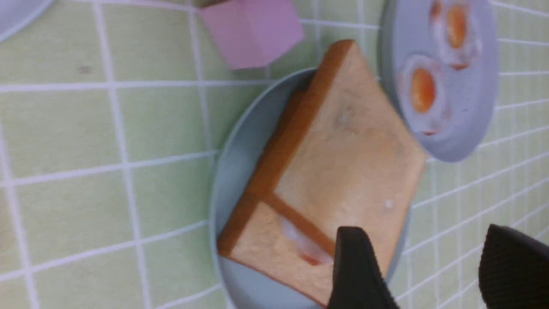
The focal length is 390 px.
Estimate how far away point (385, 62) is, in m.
0.304
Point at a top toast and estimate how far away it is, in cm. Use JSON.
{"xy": [351, 146], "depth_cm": 22.5}
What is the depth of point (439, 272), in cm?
38.9
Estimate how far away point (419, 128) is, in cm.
33.7
